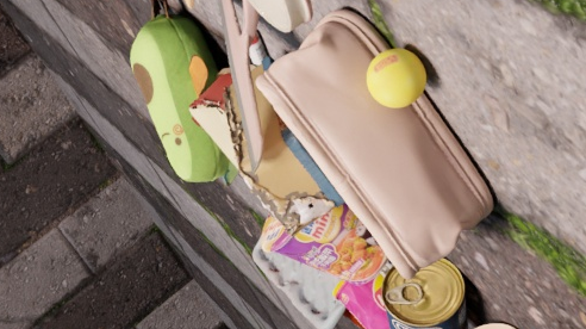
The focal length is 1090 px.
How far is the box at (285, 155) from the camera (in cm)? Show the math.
Endpoints: (219, 72), (327, 211)
Physical size ~ 15.4 cm
Size in the image = sqrt((327 - 219)**2 + (211 - 72)**2) = 176 px
Distance = focal length * physical size / size in the image = 1090 * 15.4 / 176 = 95.4 cm
